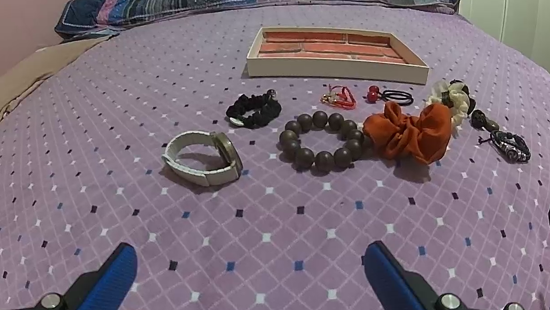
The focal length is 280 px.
Query: For my lab report, what is the width of the black scrunchie at (x=266, y=107)? Answer in m.
Result: 0.072
Query: How far does the camera sit from the tan cloth at (x=52, y=61)? Answer in m.
Result: 0.833
Query: Along the viewing direction, how far away is the orange scrunchie at (x=398, y=135)? Answer in m.
Result: 0.248
